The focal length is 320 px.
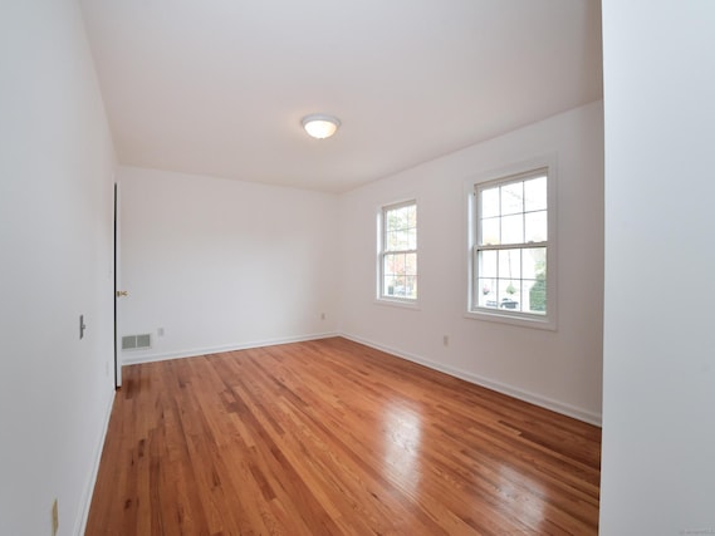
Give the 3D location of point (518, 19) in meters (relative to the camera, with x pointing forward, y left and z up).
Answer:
(1.74, -0.85, 1.32)

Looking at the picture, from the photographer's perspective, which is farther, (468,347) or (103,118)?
(468,347)

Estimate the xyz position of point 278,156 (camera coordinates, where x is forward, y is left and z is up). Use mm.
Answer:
(3704, 934, 1301)

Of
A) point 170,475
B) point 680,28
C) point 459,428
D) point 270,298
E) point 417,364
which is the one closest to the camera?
point 680,28

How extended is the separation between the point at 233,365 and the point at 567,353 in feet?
11.6

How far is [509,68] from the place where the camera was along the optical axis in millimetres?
2161

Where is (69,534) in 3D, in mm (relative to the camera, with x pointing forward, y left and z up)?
(1265, 1190, -1102)

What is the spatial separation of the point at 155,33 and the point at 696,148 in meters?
2.37

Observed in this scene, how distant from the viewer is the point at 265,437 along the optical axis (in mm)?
2285

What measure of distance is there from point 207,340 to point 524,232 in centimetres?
420

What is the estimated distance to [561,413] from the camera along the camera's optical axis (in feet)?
9.21

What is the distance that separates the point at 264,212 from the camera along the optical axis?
4975 millimetres

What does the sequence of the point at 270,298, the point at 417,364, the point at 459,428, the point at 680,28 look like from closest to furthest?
the point at 680,28 < the point at 459,428 < the point at 417,364 < the point at 270,298

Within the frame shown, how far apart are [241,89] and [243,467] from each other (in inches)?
101

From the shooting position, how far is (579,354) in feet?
8.93

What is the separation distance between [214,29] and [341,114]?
1187 mm

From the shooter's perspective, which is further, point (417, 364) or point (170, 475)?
point (417, 364)

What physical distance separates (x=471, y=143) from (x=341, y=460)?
3.20m

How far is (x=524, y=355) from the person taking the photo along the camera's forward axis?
309cm

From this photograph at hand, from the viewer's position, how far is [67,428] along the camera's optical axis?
129 centimetres

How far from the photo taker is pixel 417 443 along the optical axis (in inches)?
88.7

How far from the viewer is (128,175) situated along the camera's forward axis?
3.95 meters

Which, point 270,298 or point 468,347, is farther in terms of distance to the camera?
point 270,298
